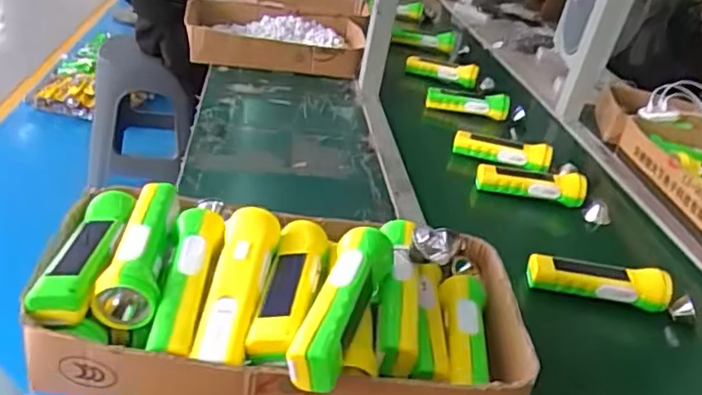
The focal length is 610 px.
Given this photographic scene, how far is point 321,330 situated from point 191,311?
11.6cm

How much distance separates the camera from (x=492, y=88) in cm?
131.8

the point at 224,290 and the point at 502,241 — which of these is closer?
the point at 224,290

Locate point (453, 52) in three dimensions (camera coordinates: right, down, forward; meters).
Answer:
(0.259, -0.366, 1.537)

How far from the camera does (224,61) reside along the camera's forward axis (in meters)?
1.25

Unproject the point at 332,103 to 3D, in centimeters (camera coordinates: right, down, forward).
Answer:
(-3.5, -17.9, 116.7)

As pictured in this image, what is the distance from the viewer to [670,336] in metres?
0.74

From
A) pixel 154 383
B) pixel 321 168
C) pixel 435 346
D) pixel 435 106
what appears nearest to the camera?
pixel 154 383

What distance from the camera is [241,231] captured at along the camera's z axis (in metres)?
0.56

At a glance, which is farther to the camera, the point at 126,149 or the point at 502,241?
the point at 126,149

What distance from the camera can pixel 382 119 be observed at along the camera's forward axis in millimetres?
1067

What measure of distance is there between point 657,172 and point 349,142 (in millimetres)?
516

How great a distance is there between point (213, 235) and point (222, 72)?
71.1cm

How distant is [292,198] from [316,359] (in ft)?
1.50

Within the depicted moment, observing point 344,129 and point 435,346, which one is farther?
point 344,129

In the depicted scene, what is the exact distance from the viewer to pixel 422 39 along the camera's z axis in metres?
1.54

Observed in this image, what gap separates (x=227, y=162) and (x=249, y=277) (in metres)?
0.40

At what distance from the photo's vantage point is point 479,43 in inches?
68.99

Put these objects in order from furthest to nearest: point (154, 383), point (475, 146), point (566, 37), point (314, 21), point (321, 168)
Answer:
1. point (566, 37)
2. point (314, 21)
3. point (475, 146)
4. point (321, 168)
5. point (154, 383)

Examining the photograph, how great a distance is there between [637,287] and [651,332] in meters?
0.06

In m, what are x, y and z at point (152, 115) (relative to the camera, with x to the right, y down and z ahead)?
(-0.678, -0.278, 2.083)

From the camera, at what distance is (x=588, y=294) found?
2.425 feet

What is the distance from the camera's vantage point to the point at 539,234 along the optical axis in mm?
967
